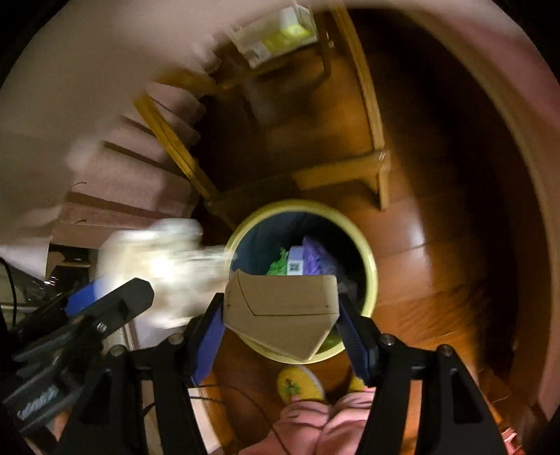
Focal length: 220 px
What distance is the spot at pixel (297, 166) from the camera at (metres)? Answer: about 0.587 metres
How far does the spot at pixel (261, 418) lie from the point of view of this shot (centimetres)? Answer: about 55.3 centimetres
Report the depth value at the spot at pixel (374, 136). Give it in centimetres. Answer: about 32.9 centimetres
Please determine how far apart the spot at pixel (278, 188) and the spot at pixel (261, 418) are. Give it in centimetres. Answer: about 73.8 centimetres
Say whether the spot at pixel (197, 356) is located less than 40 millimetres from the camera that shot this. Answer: no
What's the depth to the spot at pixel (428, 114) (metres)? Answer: about 0.437 metres
